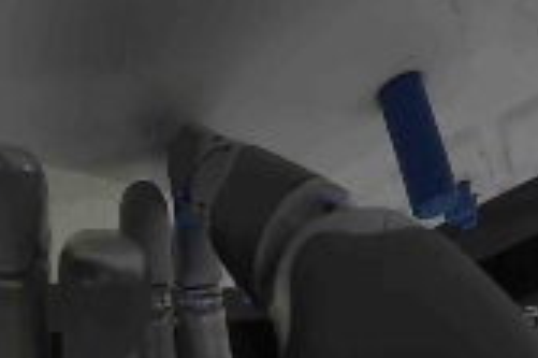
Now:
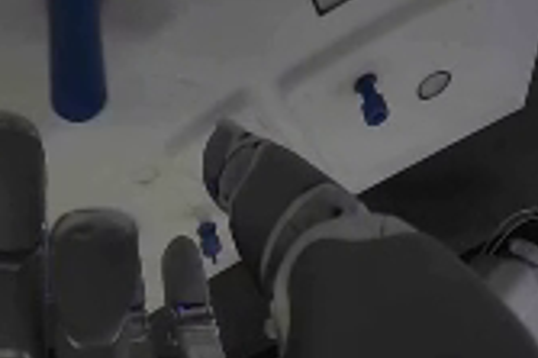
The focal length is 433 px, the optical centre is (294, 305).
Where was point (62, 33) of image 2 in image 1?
[412, 142]
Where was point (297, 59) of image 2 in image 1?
[524, 103]
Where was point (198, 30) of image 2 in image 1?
[461, 91]
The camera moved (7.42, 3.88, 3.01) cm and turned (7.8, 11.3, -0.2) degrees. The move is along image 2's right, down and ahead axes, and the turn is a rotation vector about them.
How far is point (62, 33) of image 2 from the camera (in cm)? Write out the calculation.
Same point in image 1: (412, 142)
Lens distortion: too large to triangulate
Estimated depth ~ 10.1 cm
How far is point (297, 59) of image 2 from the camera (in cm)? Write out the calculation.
Same point in image 1: (524, 103)
Lens distortion: too large to triangulate
Estimated depth ~ 19.0 cm
